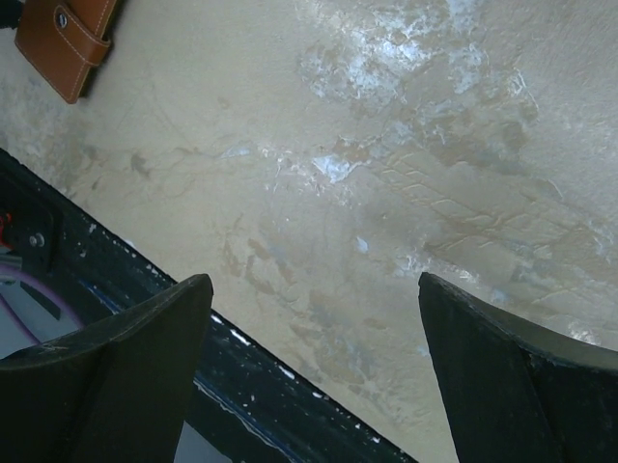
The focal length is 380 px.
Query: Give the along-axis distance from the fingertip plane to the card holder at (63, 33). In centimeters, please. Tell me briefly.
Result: About 19.7 cm.
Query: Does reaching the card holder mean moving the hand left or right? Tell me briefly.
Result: Left for the card holder.
